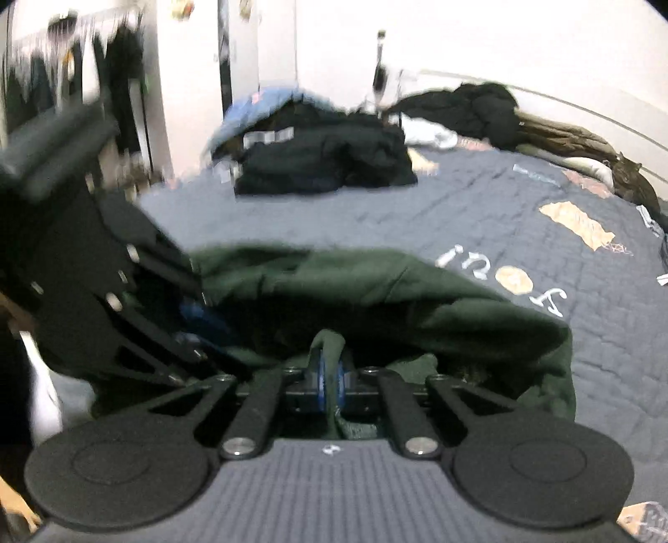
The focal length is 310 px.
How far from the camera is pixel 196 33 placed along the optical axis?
1.277m

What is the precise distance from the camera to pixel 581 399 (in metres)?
0.225

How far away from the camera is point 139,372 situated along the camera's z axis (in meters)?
0.129

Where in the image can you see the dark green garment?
(376, 293)

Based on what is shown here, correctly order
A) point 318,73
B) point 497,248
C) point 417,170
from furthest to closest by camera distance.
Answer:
1. point 318,73
2. point 417,170
3. point 497,248

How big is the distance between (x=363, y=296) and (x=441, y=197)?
54.4 cm

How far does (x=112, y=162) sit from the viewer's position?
1.656 m

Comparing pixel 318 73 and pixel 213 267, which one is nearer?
pixel 213 267

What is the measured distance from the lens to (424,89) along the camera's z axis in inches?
60.51

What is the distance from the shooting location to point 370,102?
5.814 feet

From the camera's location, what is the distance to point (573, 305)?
33.6cm

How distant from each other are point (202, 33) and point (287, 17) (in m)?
0.840

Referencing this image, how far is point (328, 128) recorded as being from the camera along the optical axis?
63.9cm

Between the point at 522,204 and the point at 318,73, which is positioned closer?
the point at 522,204

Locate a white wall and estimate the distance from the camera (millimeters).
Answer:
(501, 46), 1097 millimeters

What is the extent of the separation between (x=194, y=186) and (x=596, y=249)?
0.924 m

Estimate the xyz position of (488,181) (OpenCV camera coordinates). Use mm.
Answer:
(423, -268, 721)

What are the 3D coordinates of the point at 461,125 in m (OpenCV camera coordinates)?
(0.567, -0.676, 1.138)

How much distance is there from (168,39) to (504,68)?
190.3 centimetres
